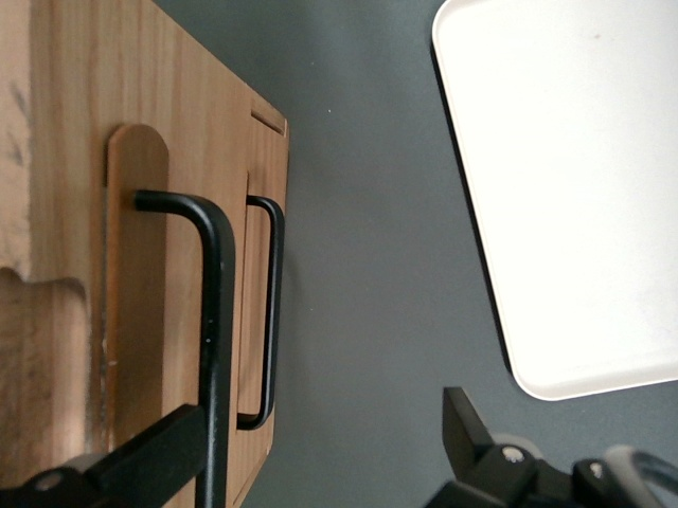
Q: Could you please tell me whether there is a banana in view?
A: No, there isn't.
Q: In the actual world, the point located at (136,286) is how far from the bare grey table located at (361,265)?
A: 29.0 centimetres
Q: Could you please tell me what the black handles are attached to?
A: The wooden object on the left
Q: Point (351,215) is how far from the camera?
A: 40.4 centimetres
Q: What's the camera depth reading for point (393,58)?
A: 38.2 centimetres
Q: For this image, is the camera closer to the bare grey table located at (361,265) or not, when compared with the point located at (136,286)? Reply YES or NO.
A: NO
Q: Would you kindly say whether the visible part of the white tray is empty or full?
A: The visible part of the white tray is empty.
